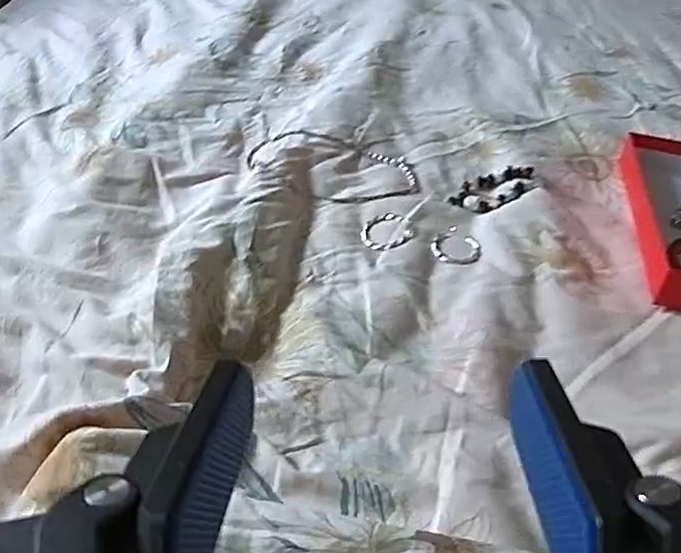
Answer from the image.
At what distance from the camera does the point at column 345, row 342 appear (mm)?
419
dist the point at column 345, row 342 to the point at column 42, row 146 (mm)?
405
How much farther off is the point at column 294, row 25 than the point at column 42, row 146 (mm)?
276
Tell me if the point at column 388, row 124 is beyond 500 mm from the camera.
yes
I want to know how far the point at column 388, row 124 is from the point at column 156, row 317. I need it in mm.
342
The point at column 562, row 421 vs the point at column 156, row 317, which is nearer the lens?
point at column 562, row 421
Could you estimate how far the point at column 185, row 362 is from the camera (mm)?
378
